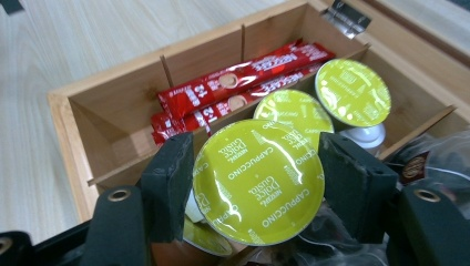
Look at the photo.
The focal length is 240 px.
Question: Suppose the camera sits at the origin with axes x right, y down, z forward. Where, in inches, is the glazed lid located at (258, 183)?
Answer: (0.3, 0.7, 3.3)

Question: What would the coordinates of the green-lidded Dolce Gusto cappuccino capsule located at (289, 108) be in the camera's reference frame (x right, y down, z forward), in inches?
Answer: (1.4, -0.6, 6.0)

